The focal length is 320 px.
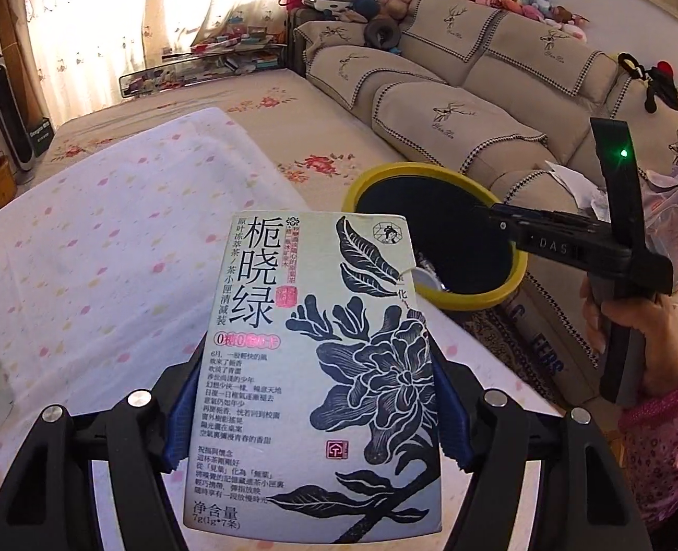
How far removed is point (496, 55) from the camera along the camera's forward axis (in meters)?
1.226

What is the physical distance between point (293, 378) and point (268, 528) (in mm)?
46

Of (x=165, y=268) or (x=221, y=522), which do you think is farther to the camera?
(x=165, y=268)

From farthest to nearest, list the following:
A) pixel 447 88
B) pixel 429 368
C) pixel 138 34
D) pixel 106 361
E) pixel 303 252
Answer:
pixel 138 34 → pixel 447 88 → pixel 106 361 → pixel 303 252 → pixel 429 368

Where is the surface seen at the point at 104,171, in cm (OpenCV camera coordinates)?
(-24.3, -10.6, 25.6)

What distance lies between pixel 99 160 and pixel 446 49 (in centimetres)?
186.8

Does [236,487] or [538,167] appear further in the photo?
[538,167]

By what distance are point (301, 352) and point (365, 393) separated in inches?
0.92

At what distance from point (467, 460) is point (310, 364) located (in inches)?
2.14

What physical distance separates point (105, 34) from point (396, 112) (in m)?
2.253

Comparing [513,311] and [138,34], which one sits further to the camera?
[138,34]

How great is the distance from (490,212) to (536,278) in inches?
30.17

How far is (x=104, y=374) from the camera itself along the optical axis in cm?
15.9

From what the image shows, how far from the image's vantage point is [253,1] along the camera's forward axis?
180.4 cm

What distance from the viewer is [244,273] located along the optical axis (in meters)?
0.112

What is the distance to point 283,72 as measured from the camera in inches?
77.15

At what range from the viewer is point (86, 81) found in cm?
152.9

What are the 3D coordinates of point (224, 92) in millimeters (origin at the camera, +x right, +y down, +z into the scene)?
(-702, -1148, 1685)

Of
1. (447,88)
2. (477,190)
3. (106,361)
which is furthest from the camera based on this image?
(447,88)

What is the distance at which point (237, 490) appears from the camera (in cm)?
7.0

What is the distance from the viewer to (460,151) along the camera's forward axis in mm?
990

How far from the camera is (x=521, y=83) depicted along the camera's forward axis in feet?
3.797

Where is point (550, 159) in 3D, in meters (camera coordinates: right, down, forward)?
(0.890, -0.458, 1.058)
